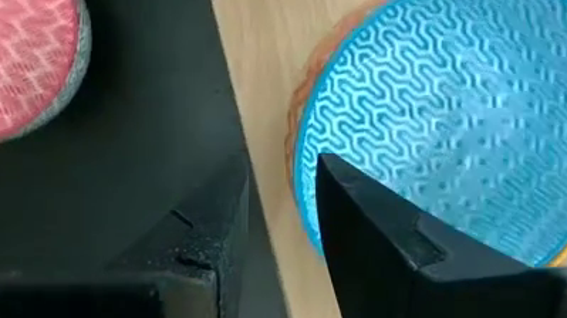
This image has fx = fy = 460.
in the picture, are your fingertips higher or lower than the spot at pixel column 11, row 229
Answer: Higher.
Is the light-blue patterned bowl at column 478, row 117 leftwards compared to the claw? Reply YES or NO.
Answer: NO.
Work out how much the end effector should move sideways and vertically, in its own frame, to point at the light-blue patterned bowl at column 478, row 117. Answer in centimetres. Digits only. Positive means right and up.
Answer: (9, -2)
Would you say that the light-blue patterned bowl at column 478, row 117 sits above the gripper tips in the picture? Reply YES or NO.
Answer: YES.
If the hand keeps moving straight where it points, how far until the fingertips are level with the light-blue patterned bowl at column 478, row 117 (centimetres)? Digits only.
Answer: 9
